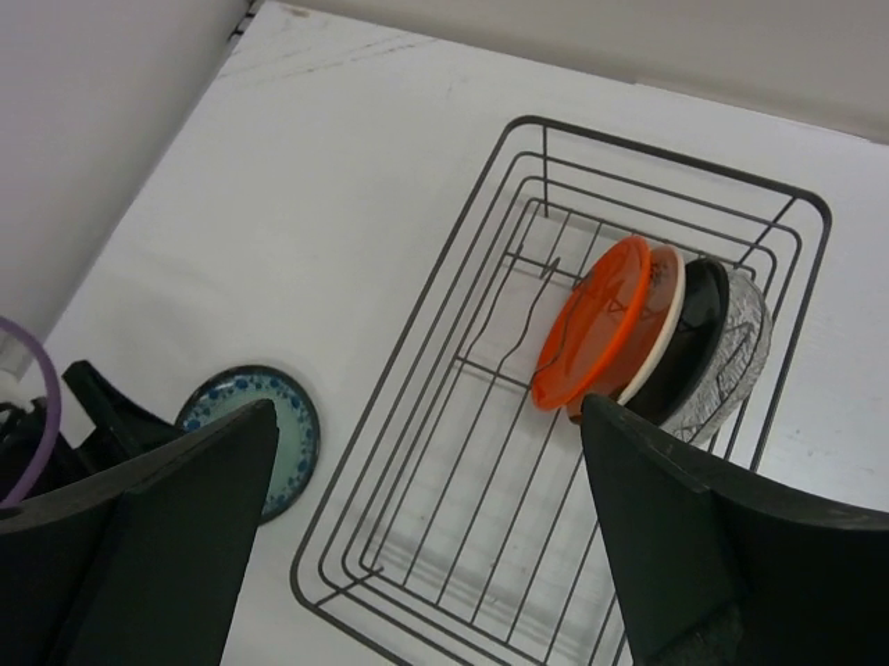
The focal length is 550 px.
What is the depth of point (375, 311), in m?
0.54
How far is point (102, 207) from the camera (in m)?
0.65
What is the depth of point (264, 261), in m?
0.57
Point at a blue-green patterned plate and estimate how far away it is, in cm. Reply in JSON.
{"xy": [236, 387], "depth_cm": 52.7}
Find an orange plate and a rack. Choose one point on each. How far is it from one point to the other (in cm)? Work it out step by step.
Orange plate: pixel (600, 312), depth ≈ 40.1 cm
Rack: pixel (452, 547), depth ≈ 45.9 cm
Offset in the image plane ≈ 22.2 cm
Depth offset = 45.9 − 40.1 = 5.8 cm
Straight-line distance = √(offset in the image plane² + depth offset²) = √(22.2² + 5.8²) = 22.9 cm
